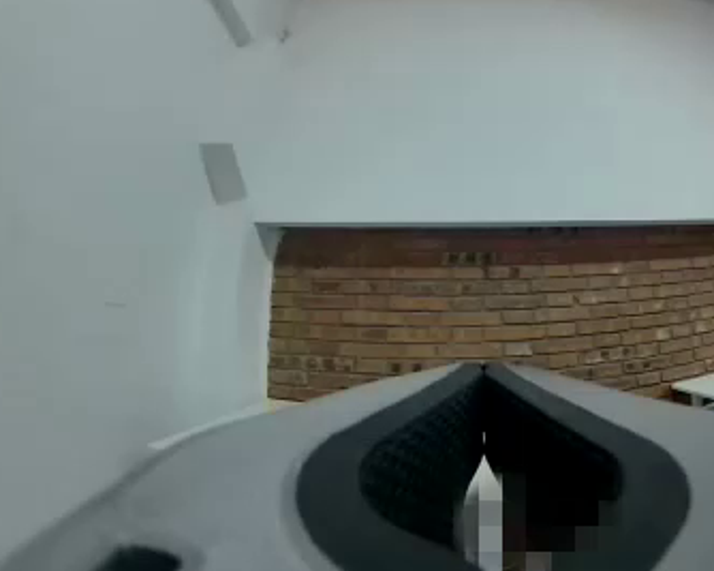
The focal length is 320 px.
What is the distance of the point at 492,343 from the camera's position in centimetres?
114.7

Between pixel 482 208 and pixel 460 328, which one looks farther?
pixel 460 328

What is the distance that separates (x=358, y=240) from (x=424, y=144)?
466 millimetres

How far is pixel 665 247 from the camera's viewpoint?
958mm

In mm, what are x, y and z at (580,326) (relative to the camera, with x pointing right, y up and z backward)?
(826, -198, -1056)

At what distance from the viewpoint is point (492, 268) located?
1.174 m

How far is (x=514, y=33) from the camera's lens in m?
1.086

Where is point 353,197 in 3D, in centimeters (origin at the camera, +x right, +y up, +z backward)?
(-2.1, 31.6, -118.7)

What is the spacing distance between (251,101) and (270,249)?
617mm

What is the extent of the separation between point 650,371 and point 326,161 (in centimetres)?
155.4

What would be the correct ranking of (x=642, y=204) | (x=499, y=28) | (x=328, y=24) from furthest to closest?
(x=328, y=24) → (x=499, y=28) → (x=642, y=204)

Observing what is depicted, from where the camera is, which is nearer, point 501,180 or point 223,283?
point 501,180

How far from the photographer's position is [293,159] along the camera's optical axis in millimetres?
1269

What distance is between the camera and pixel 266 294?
1.385 m

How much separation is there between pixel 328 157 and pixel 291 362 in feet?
2.635

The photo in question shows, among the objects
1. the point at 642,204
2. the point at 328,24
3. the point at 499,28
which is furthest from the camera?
the point at 328,24

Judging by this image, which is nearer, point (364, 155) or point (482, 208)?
point (482, 208)

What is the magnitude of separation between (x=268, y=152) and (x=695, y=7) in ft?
9.028

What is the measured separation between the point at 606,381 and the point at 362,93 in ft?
5.082

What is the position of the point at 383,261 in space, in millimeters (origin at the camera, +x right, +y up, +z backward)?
(101, 90, -1294)

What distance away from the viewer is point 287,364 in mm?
1355

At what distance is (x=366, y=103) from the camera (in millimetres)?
1220

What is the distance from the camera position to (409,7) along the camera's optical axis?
4.081ft
